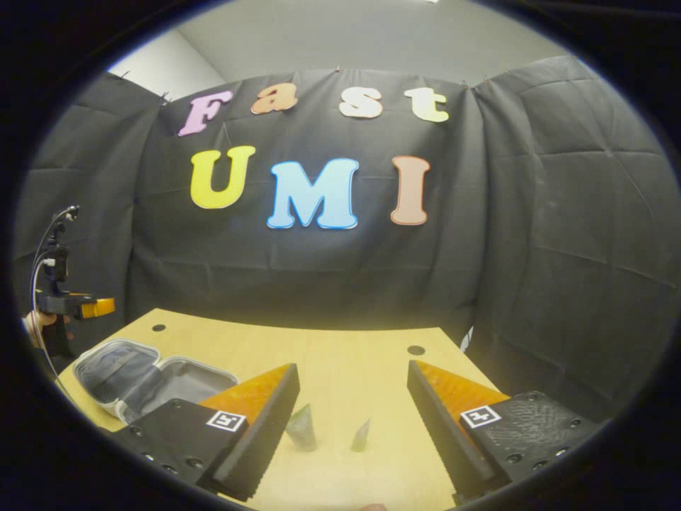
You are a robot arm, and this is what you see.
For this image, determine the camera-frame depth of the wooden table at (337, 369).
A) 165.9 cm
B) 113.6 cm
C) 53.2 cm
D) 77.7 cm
C
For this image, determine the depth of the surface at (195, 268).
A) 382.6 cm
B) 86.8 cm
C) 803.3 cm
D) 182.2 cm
B
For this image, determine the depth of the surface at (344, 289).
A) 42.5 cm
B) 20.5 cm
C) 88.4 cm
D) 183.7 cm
C
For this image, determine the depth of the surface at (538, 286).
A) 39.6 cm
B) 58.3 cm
B
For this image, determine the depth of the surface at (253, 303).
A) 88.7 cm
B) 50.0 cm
A
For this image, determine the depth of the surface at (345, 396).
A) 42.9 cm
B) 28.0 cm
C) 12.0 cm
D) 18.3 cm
A
